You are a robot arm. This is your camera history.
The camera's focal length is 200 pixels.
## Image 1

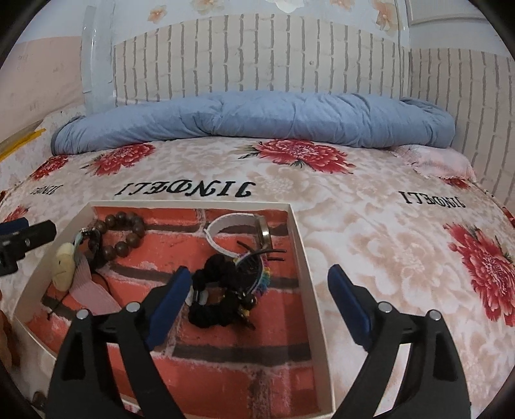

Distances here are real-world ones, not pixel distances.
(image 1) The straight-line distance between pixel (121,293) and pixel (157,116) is twenty-five inches.
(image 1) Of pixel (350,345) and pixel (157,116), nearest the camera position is pixel (350,345).
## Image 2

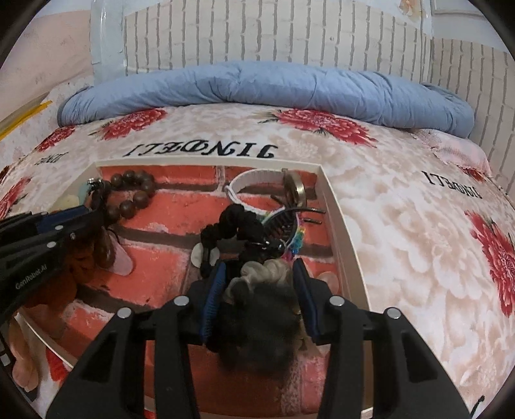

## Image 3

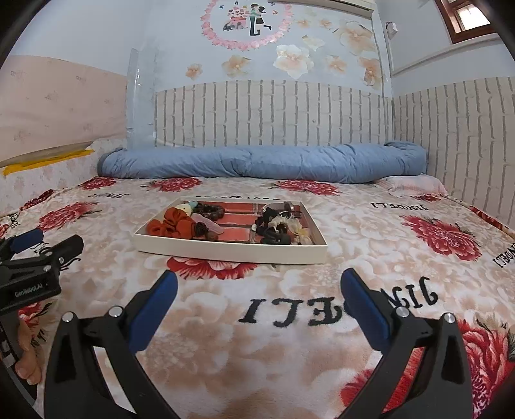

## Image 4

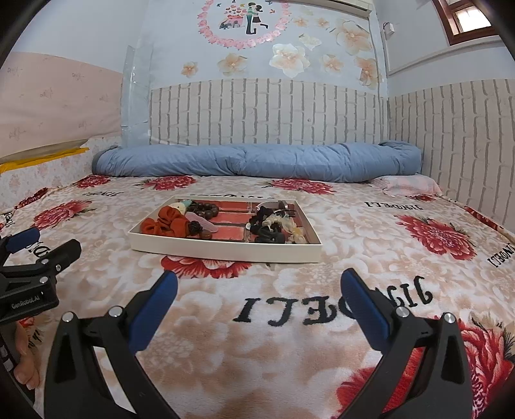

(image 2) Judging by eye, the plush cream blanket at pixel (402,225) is seven inches from the camera.
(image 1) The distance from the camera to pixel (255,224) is nine inches.
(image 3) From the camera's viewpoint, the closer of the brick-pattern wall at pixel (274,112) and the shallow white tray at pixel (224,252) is the shallow white tray.
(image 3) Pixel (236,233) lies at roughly sixteen inches from the camera.
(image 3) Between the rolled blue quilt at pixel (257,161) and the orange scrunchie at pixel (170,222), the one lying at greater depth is the rolled blue quilt.
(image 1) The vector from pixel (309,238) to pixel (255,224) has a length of three inches.
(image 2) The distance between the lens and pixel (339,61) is twenty-nine inches.
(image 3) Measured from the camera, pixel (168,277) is four inches away.
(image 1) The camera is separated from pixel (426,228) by ten inches.
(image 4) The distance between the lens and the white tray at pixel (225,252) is twelve inches.
